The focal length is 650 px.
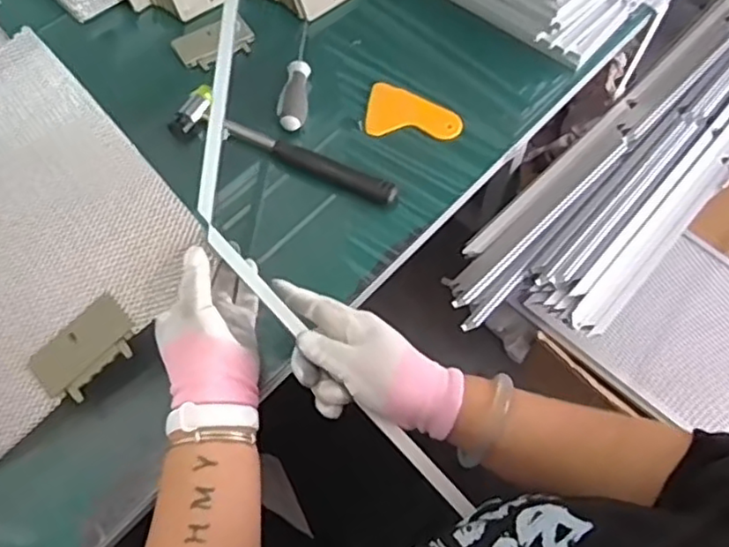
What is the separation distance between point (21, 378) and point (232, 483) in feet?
0.681

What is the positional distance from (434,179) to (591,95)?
47.3 centimetres

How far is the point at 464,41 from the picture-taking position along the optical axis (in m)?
0.800

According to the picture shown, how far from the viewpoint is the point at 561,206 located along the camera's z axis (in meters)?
0.825

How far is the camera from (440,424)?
49.1 cm

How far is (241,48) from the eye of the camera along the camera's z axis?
0.736 m

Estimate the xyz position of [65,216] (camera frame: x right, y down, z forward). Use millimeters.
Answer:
(-264, -50, 578)

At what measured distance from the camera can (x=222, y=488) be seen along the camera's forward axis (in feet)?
1.499

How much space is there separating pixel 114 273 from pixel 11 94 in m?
0.218

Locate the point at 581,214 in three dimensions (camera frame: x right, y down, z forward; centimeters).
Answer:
(27.7, -7.5, 82.9)

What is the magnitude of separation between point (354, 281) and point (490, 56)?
54.8 centimetres

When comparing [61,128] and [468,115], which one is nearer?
[61,128]

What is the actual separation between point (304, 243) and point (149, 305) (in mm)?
665

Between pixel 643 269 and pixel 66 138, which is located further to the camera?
pixel 643 269

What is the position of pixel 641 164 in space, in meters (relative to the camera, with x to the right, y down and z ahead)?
(0.370, -0.145, 0.866)

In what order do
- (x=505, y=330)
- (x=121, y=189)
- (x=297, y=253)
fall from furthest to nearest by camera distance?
(x=505, y=330)
(x=297, y=253)
(x=121, y=189)

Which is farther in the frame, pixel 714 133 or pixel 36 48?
pixel 714 133

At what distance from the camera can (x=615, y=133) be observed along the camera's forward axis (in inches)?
34.15

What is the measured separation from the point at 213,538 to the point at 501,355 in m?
0.966

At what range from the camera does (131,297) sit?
54.1 cm

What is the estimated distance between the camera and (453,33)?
804 mm

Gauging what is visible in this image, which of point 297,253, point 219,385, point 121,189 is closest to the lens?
point 219,385

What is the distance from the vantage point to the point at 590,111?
129.3cm
